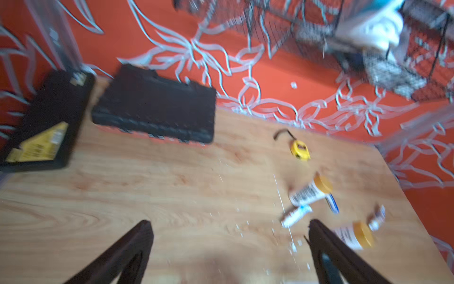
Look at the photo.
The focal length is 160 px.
Is the bottle at (319, 187) at a distance of less than 7in from the tips of the gripper fingers? (yes/no) No
